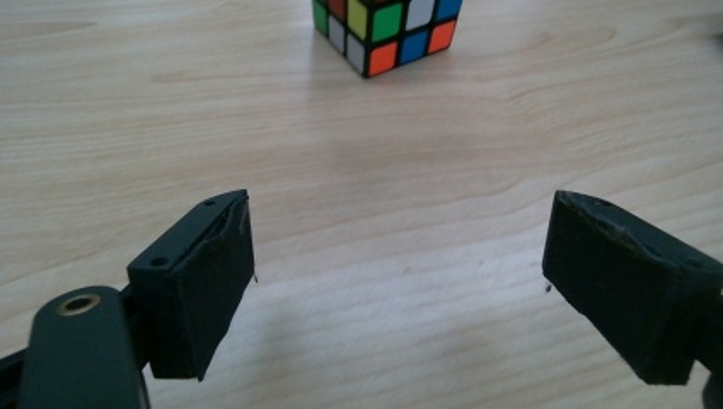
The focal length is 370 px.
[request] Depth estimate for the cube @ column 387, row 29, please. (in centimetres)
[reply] 16.8 cm.
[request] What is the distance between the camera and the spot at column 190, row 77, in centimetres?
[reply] 18.1 cm.
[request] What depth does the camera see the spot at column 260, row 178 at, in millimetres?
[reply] 151 mm.
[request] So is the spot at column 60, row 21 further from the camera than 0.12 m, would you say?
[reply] Yes.
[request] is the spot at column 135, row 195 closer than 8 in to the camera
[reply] Yes.
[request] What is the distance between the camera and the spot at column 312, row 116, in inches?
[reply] 6.7 in.
